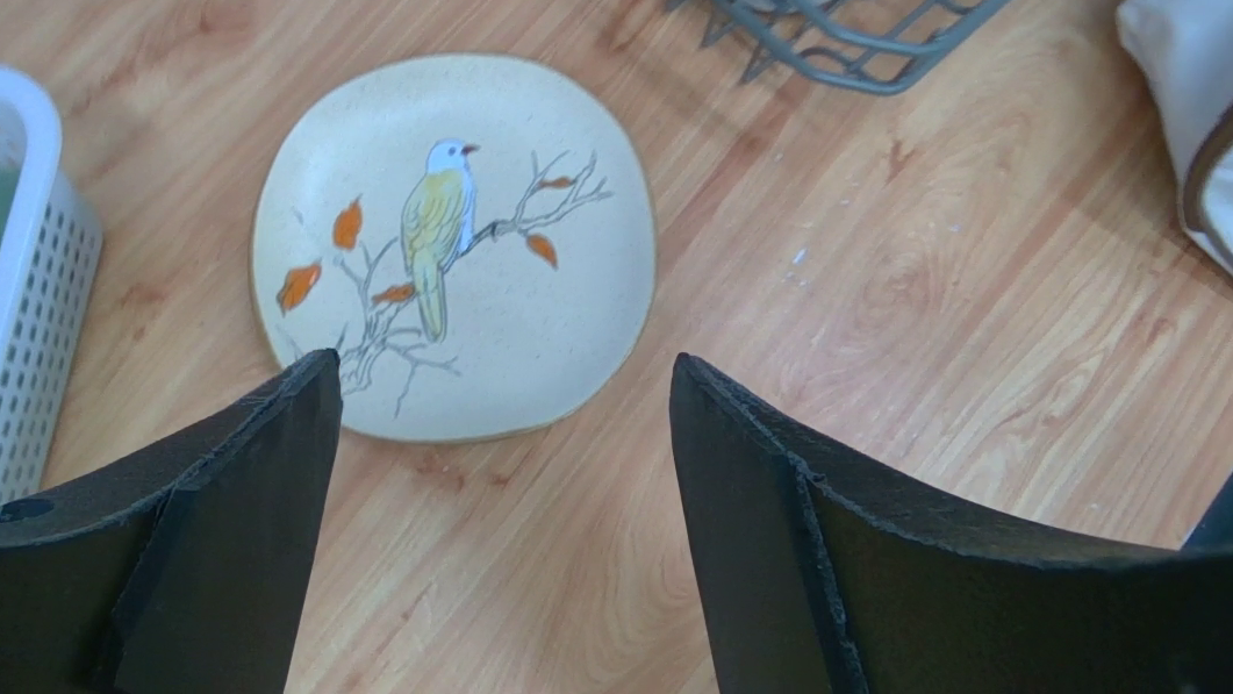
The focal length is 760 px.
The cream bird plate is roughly 7.7 in across.
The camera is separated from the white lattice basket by 11.5 in.
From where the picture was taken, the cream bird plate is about 15.1 in away.
